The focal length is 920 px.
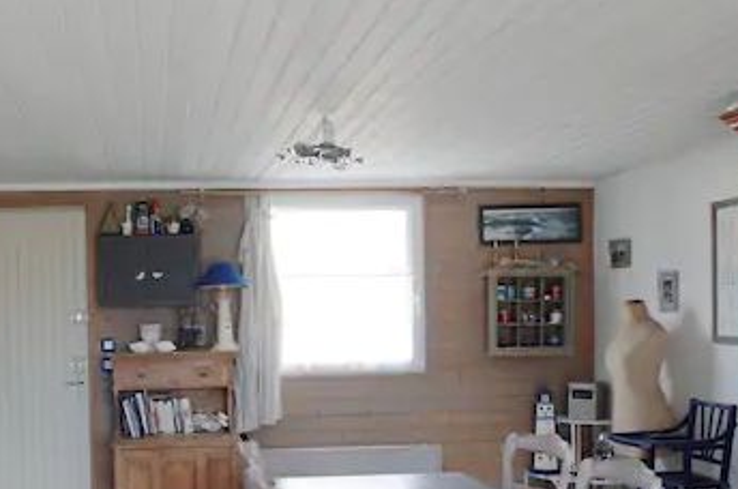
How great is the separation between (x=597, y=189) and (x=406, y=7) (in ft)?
12.5

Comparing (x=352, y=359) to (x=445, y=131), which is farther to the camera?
(x=352, y=359)

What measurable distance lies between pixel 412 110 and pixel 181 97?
0.97 metres

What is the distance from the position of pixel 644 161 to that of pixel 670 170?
0.16 m

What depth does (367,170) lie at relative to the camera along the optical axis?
5399mm

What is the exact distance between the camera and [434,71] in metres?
3.30

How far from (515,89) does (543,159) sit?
1.72 meters

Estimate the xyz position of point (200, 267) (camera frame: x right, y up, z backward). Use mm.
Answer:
(-1023, -133, -5536)

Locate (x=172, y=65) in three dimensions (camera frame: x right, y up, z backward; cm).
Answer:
(-64, 58, -301)

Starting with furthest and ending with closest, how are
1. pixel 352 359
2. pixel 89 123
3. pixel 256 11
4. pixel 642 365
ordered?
pixel 352 359
pixel 642 365
pixel 89 123
pixel 256 11

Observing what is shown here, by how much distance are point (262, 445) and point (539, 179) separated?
93.4 inches

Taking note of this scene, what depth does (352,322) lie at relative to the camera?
19.2 feet

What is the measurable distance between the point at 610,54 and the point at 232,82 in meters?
1.23

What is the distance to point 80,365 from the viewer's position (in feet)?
17.7

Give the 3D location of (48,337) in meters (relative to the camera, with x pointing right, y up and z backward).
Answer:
(-1.94, -0.56, -5.36)

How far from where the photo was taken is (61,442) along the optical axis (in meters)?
5.34

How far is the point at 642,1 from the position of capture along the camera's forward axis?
2.72m

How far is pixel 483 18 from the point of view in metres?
2.76

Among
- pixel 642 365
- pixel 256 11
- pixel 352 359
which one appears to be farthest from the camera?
pixel 352 359

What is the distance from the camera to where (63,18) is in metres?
2.48

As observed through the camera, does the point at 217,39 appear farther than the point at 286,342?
No

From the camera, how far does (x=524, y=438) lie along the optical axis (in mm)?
3657

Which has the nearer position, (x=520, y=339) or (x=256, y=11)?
(x=256, y=11)
